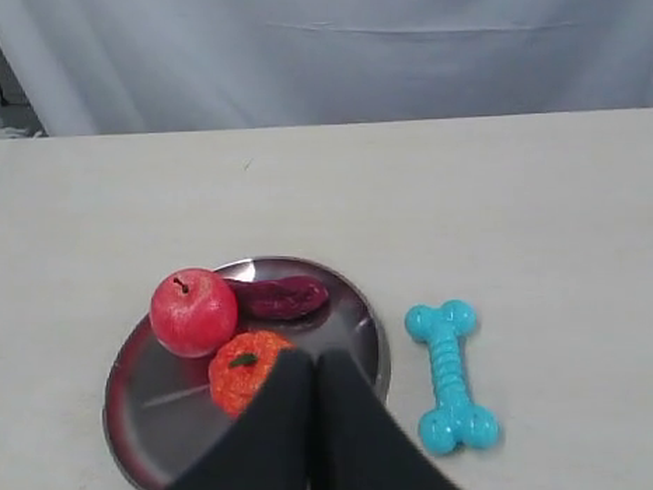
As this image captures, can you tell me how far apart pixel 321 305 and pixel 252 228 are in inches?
6.11

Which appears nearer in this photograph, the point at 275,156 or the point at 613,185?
the point at 613,185

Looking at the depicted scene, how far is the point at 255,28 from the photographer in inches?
47.77

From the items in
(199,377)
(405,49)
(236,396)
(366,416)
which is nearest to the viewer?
(366,416)

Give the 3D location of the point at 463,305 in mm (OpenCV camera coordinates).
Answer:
(118, 53, 606)

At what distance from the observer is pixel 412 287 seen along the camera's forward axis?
0.660 meters

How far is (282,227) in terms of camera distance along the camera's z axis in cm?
76.1

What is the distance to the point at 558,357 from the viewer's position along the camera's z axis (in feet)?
1.889

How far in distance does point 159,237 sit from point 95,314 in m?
0.116

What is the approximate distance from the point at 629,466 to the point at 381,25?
0.861m

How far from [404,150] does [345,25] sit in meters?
0.473

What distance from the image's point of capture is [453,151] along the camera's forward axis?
30.57 inches

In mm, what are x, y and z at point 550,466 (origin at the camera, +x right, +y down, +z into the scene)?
(162, 161, 518)

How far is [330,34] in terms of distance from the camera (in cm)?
120.0

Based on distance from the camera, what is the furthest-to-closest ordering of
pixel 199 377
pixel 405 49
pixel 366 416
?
pixel 405 49 → pixel 199 377 → pixel 366 416

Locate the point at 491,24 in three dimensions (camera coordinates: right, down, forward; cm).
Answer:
(26.8, -36.0, 113.4)

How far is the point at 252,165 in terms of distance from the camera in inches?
33.47

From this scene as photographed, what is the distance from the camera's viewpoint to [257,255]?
2.434 ft

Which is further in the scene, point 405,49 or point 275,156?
point 405,49

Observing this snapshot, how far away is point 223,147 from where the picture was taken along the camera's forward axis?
89.4 cm

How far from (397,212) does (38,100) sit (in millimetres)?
865

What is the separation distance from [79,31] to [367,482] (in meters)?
1.297

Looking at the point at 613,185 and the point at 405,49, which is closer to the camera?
the point at 613,185
